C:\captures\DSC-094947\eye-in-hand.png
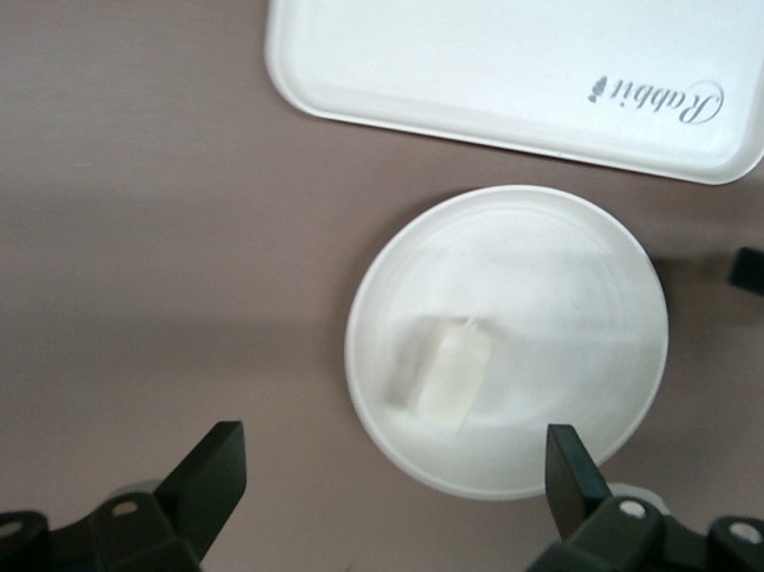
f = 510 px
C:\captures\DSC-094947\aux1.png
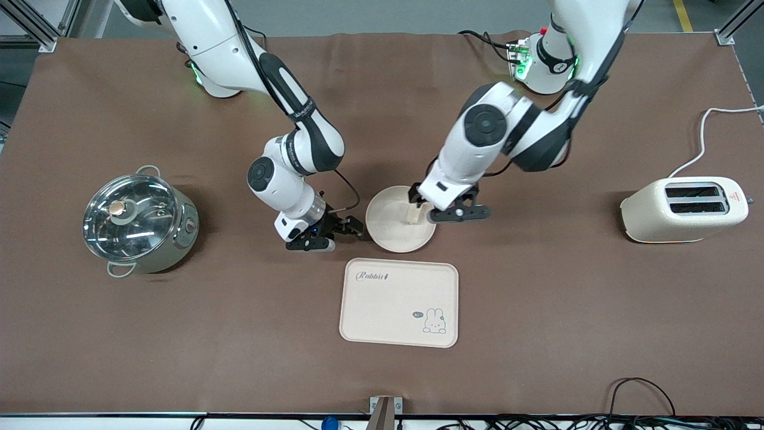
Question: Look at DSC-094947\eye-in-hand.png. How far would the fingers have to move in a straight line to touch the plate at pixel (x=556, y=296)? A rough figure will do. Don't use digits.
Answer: nineteen centimetres

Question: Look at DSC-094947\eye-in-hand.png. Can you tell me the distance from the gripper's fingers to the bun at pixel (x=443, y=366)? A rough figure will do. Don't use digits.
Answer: sixteen centimetres

